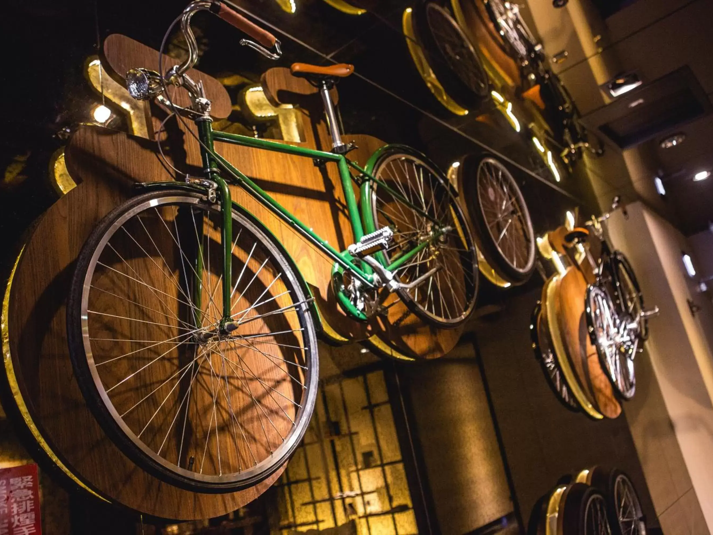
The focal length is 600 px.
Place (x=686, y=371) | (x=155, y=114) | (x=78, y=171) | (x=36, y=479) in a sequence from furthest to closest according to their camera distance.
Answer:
1. (x=686, y=371)
2. (x=155, y=114)
3. (x=78, y=171)
4. (x=36, y=479)

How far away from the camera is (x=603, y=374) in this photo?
13.8ft

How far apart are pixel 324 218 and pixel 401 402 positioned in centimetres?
83

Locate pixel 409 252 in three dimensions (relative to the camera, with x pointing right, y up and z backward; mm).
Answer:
(235, 64, -2650)

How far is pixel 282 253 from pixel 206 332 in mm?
442

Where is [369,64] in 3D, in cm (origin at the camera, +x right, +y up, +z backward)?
(7, 108, -319)

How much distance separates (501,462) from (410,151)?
5.30 ft

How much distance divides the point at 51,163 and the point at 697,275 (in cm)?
1083

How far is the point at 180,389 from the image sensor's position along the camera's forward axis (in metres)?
1.66

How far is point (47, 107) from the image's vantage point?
1.70 metres

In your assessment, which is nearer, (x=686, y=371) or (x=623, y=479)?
(x=623, y=479)

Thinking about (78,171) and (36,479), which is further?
(78,171)

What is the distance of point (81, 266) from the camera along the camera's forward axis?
132cm

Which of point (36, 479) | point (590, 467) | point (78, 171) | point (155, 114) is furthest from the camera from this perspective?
point (590, 467)

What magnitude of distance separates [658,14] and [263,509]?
5778 millimetres

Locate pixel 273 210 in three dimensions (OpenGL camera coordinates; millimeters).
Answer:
(-283, 192, -2026)

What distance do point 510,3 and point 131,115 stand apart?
442cm

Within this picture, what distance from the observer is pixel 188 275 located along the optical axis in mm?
1817

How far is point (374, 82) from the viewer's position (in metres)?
3.20

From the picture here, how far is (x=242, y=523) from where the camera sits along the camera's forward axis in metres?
1.69

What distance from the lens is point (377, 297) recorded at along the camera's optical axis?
2.39 metres

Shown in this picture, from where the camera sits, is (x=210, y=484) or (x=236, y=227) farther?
(x=236, y=227)

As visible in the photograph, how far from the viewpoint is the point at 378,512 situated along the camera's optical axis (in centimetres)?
210
